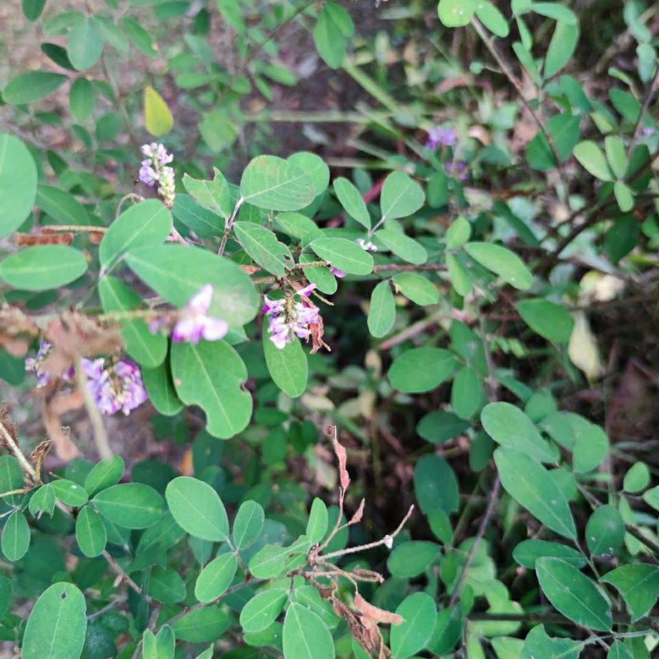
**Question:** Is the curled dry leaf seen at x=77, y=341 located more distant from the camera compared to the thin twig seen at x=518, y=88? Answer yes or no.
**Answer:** no

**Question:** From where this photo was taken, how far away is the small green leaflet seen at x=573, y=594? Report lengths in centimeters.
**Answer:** 23.8 centimeters

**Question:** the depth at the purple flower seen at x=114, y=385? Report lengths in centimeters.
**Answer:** 20.6 centimeters

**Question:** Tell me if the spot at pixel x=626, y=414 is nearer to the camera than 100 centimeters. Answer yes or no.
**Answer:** yes

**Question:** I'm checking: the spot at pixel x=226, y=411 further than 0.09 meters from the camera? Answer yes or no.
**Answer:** yes

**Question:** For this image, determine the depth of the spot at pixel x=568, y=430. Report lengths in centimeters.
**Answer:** 30.5 centimeters

